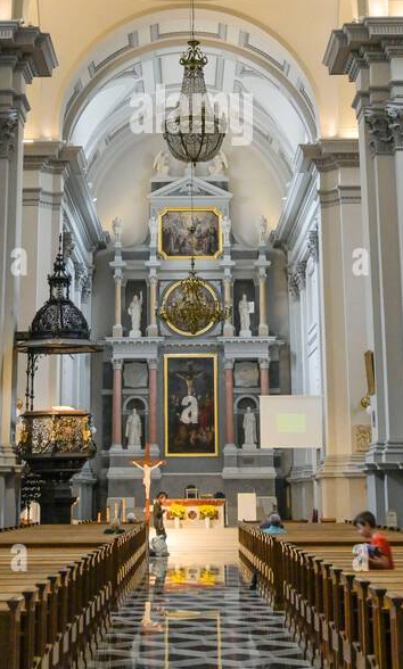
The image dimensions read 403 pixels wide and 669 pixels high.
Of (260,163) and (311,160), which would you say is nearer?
(311,160)

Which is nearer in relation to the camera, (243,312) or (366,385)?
(366,385)

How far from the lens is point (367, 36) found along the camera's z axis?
48.4 feet

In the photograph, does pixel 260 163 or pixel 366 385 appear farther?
pixel 260 163

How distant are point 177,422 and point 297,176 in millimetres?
9113

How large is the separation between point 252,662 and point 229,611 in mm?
3733

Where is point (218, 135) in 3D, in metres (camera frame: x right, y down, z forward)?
(0.26, -3.06, 18.75)

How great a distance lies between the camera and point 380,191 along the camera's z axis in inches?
574

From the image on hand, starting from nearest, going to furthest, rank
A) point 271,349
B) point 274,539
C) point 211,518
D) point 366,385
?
point 274,539
point 366,385
point 211,518
point 271,349

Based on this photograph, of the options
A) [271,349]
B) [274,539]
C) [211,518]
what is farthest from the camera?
[271,349]

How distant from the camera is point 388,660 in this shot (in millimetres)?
5656

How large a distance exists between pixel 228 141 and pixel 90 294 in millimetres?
5893

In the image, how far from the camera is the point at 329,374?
19735 mm

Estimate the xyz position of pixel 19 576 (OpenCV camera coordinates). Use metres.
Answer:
(-0.97, 1.28, 6.80)

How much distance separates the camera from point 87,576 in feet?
28.4

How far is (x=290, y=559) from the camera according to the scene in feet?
34.9

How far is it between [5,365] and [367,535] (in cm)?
691

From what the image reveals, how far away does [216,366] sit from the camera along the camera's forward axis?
3418 centimetres

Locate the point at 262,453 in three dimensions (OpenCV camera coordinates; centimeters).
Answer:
(160, 308, 3311)

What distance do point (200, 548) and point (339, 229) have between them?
745 centimetres

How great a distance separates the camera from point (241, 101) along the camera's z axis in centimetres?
3176

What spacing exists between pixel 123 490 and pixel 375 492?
60.8ft

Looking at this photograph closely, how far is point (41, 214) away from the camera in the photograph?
20596mm
